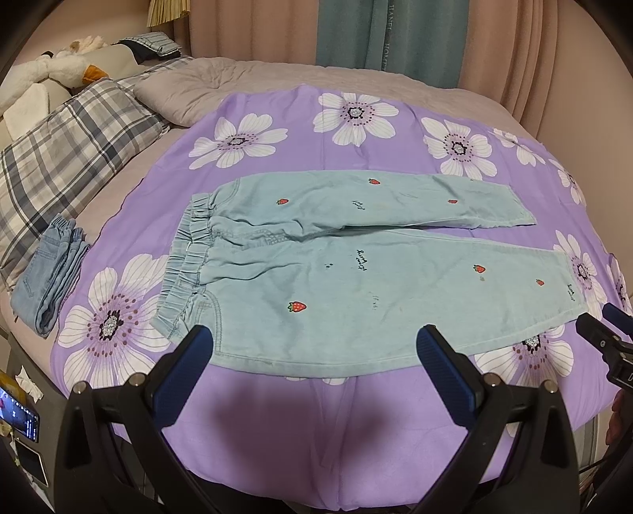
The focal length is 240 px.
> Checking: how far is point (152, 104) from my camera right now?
0.54 meters
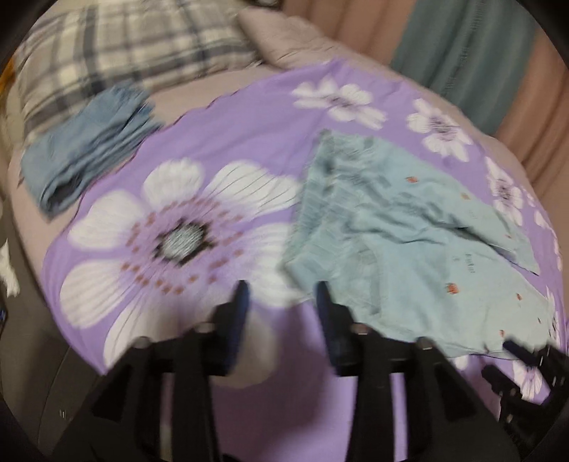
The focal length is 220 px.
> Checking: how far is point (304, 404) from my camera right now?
0.11 meters
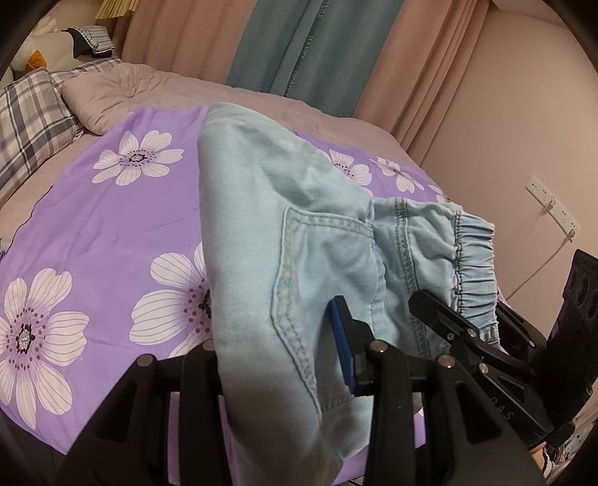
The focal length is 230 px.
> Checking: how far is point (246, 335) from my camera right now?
0.06 meters
